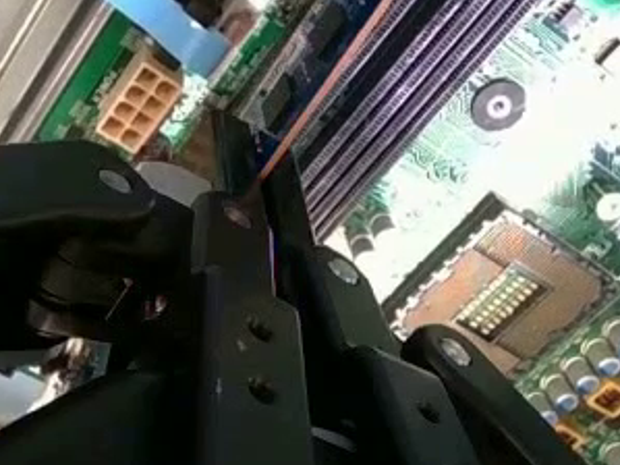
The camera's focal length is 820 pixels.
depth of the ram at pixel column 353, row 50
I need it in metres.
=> 0.161 m
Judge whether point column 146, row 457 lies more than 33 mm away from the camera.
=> yes
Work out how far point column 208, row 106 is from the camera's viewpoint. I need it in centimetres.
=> 17.5 cm
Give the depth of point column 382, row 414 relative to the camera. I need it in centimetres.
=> 9.3 cm
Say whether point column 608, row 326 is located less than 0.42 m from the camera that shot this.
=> yes
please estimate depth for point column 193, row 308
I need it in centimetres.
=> 9.7 cm
